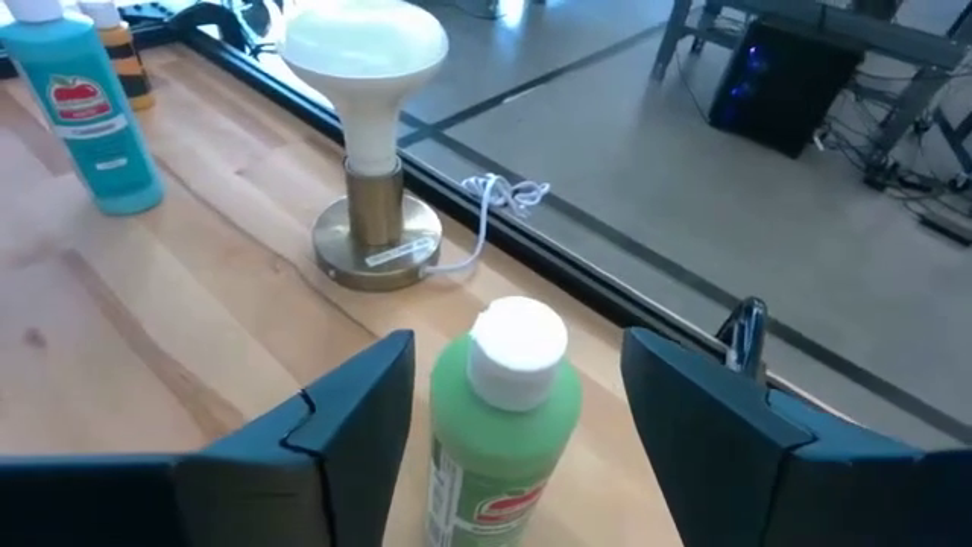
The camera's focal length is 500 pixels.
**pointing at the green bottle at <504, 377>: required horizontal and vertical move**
0.5cm left and 2.0cm down.

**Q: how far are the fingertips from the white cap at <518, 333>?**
Around 3.1cm to the white cap at <518, 333>.

